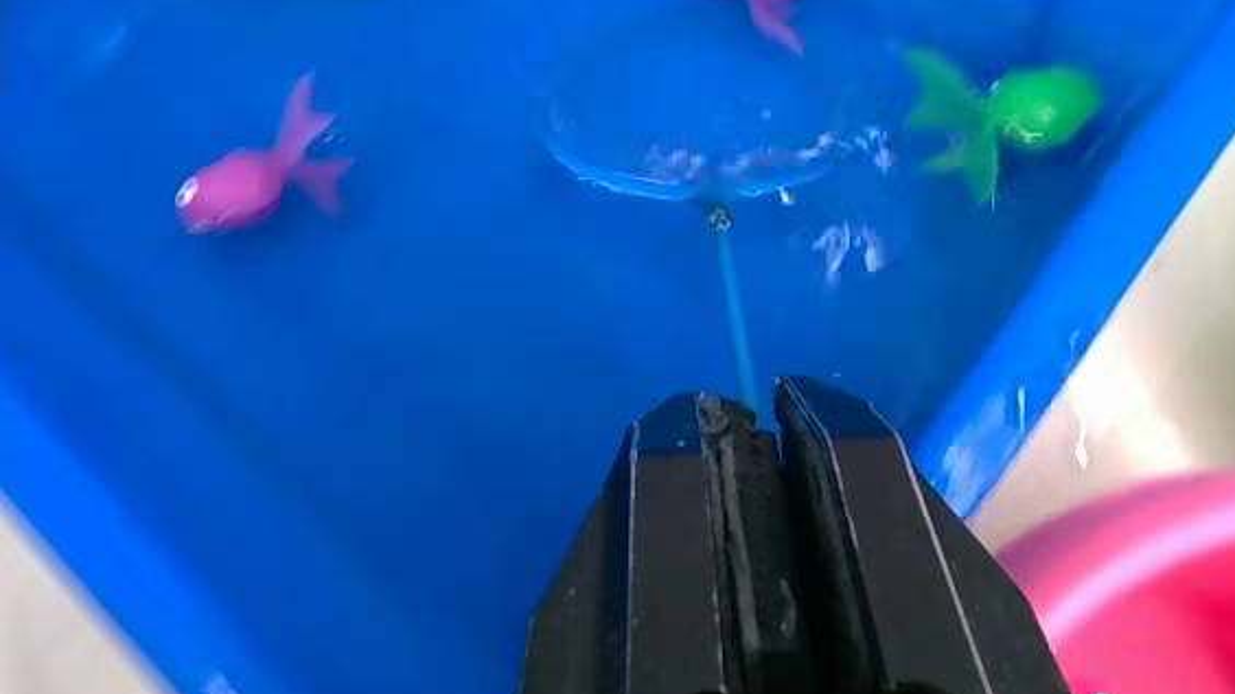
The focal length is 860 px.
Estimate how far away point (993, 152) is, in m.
0.176
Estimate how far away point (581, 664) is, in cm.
5.7
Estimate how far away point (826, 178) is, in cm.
17.7
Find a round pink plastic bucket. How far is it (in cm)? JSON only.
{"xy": [1218, 692], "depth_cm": 15.0}
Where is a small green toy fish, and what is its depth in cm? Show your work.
Position in the image: (1034, 110)
Opposite edges: (989, 199), (1004, 75)
Size in pixels = √((1004 − 989)² + (199 − 75)²) = 125 px
Actual size ≈ 2.6 cm
Distance = focal length × actual size ÷ size in pixels = 860 × 2.6 ÷ 125 = 17.9 cm
